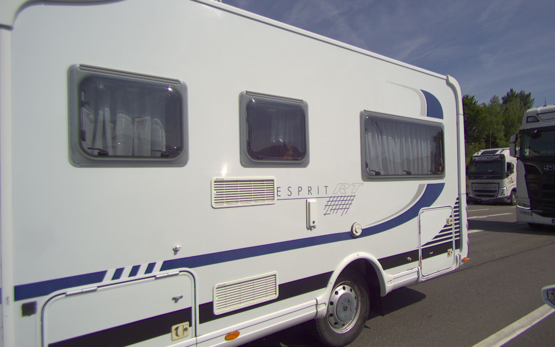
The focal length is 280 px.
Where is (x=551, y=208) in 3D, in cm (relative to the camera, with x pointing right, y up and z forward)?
(789, -93, 825)

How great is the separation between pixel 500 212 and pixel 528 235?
7146 millimetres

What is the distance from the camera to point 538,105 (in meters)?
8.81

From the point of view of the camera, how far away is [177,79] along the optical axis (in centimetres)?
167

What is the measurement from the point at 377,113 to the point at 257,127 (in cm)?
169

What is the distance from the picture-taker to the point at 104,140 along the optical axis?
158 centimetres

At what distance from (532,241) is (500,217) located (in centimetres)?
572

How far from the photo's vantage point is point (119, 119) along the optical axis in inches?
63.7

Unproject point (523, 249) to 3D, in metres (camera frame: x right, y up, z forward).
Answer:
(5.08, -1.49, 5.92)

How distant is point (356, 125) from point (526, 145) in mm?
10627

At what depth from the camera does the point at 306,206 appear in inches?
85.3

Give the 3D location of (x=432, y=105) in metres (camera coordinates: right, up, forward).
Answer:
(1.67, 0.73, 3.11)

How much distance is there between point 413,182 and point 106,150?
2729 millimetres

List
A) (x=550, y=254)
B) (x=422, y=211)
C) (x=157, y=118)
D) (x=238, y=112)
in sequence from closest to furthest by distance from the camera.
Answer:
(x=157, y=118), (x=238, y=112), (x=422, y=211), (x=550, y=254)

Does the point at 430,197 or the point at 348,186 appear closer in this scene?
the point at 348,186

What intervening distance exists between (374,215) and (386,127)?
904mm

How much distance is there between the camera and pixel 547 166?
8.27 m

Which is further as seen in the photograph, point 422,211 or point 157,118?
point 422,211

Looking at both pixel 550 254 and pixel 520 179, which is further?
pixel 520 179

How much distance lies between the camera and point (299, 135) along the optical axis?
2167 mm

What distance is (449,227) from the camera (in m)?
3.27

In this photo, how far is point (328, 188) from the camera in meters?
2.30

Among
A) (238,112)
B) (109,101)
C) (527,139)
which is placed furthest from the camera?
(527,139)
